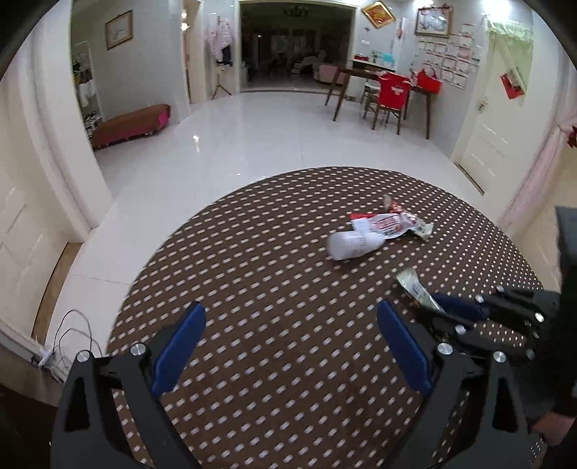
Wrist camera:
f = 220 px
Q1. Estimate the camera's range to the red bench at (130,124).
A1. 1.97 m

Q2. Estimate the camera's range to the red chair at (392,94).
A2. 2.00 m

Q3. Estimate the camera's range to the bottle at (351,245).
A3. 0.19 m

Q4. Estimate the camera's range to the spot at (144,311).
A4. 0.16 m

Q5. Estimate the camera's range to the spot at (296,234).
A5. 0.22 m

Q6. Estimate the camera's range to the spot at (280,142).
A6. 1.93 m

Q7. The spot at (319,120) or the spot at (337,217), which one's closer?
A7. the spot at (337,217)

Q8. Say whether the spot at (193,88) is located less than 5 m from the camera that shot this. Yes or no?
A8. yes

